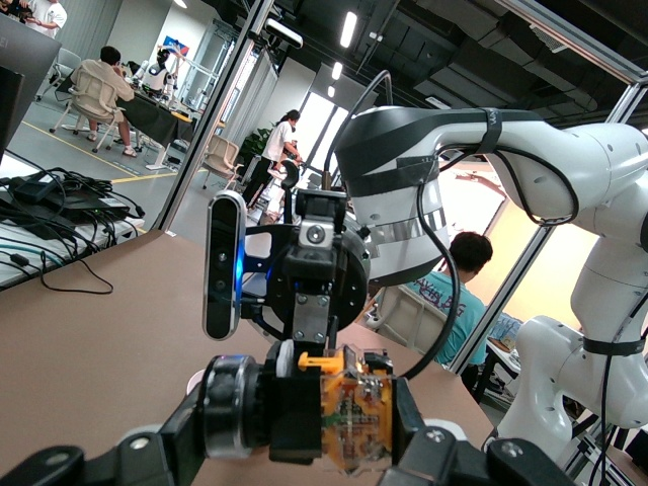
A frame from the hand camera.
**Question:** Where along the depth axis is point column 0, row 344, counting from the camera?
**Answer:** approx. 58.6 centimeters

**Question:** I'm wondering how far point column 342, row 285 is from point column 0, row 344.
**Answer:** approx. 59.7 centimeters

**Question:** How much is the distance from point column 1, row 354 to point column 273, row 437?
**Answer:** approx. 64.5 centimeters

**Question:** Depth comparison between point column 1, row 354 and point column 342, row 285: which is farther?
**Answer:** point column 1, row 354

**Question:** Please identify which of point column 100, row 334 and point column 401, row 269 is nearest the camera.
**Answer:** point column 401, row 269

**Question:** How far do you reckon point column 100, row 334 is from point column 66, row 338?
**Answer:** approx. 6.1 centimeters

